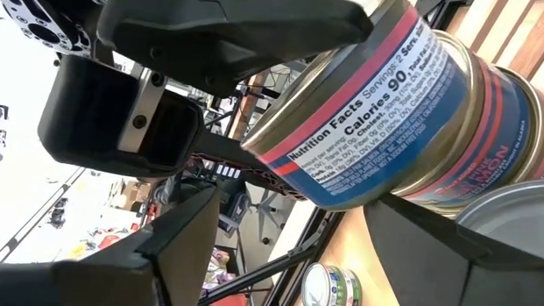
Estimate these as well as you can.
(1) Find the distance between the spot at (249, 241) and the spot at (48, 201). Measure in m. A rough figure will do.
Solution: 2.34 m
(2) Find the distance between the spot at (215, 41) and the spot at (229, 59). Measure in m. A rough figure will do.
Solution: 0.01 m
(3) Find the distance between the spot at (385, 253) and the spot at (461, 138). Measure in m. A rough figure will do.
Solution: 0.05 m
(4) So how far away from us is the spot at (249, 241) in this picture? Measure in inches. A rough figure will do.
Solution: 117 in
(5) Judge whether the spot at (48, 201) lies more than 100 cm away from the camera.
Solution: yes
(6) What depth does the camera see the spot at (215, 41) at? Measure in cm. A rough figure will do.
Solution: 11 cm
